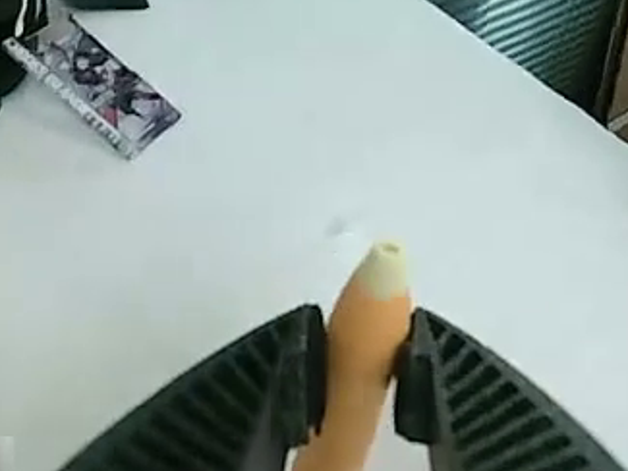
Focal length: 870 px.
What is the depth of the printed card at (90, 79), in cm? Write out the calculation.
True size ≈ 9.6 cm
Edges: (39, 32), (155, 139)
Size in the image = √((155 - 39)² + (139 - 32)²) = 158 px
Distance = focal length × true size / size in the image = 870 × 9.6 / 158 = 52.9 cm
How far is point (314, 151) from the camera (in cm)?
53.7
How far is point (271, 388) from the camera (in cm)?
11.4
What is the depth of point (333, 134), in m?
0.551
